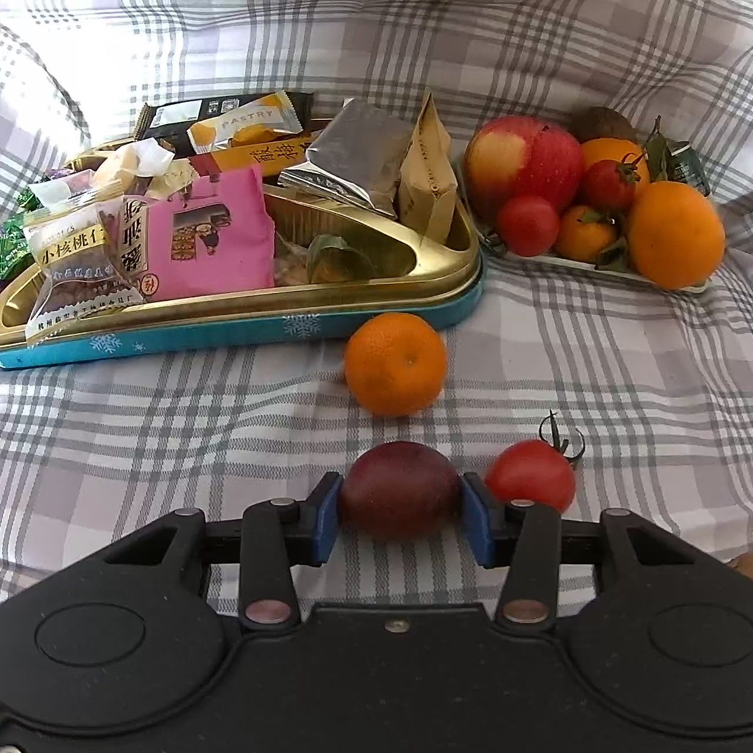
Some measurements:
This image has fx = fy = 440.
Treated as a south-up map, would the plum lie to the south of the mandarin located at x=395, y=363? Return JSON.
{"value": "no"}
Suppose someone pokes the apple so it slides right in the picture; does it go toward the centre or away from the centre of the frame? Return JSON.
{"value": "away from the centre"}
Would it be false to say the plum is to the right of the apple from the camera's view? Return JSON.
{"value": "yes"}
A puck slides from the white plate located at x=564, y=263 horizontally toward the left border of the image. Will it go over the image's central vertical line? Return JSON.
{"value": "yes"}
Suppose I mirror this picture across its vertical axis. Would the checked cloth located at x=161, y=439 then appear on the left or right? Return JSON.
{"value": "right"}
